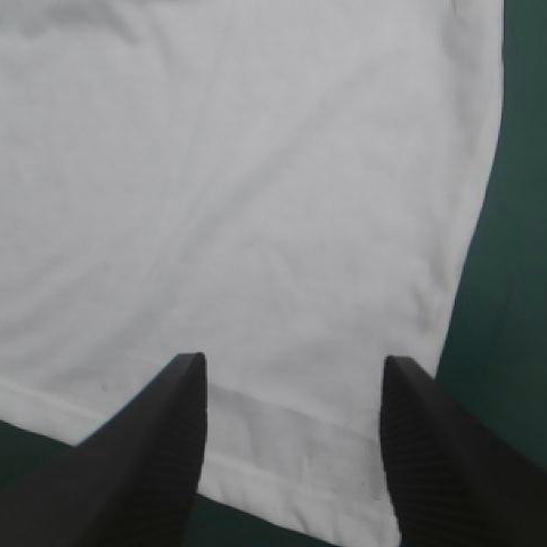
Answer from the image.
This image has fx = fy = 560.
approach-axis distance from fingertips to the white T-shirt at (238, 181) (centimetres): 18.2
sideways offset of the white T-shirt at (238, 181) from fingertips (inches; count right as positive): -1.1
